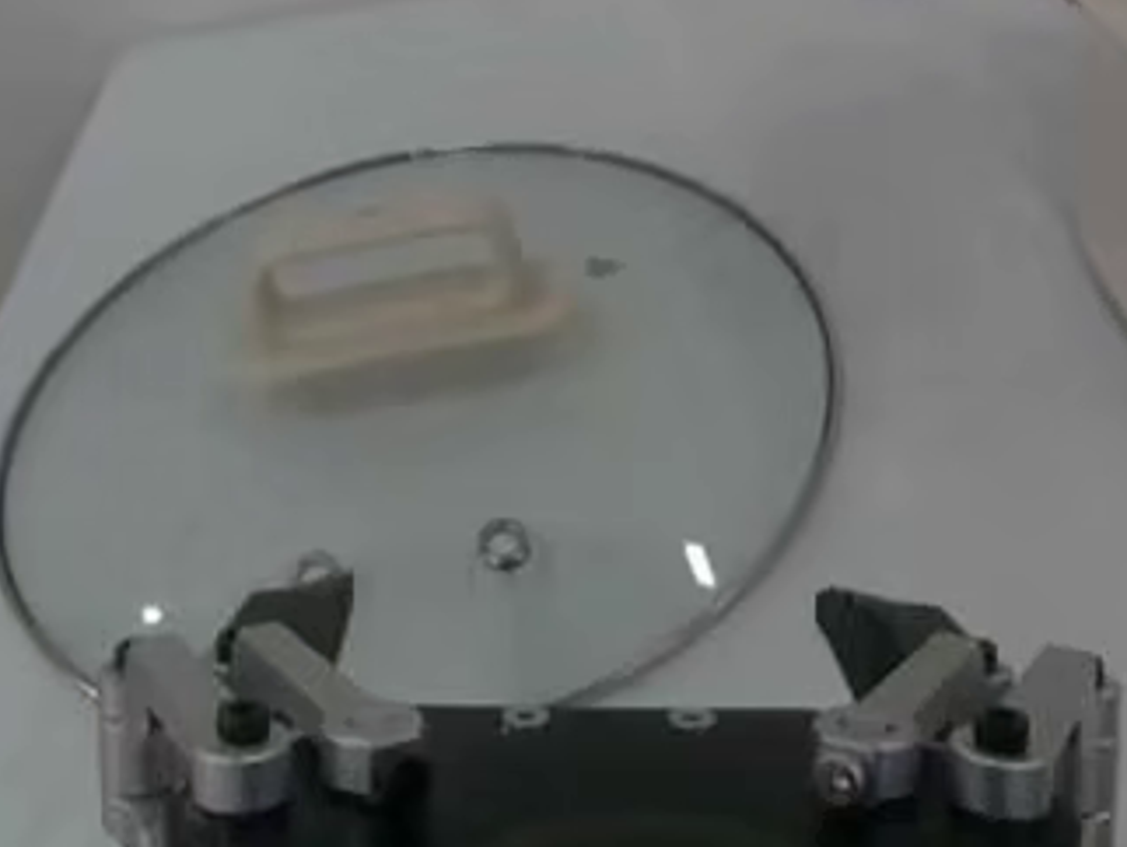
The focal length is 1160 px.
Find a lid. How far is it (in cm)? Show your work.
Position in the image: (463, 376)
Edges: (23, 402), (831, 437)
Apparent size = sqrt((831 - 23)**2 + (437 - 402)**2) = 809 px
Real size ~ 27.8 cm
Depth = focal length * real size / apparent size = 1160 * 27.8 / 809 = 39.9 cm
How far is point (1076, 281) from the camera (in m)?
0.385
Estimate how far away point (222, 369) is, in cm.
40.4
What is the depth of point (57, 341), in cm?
43.9
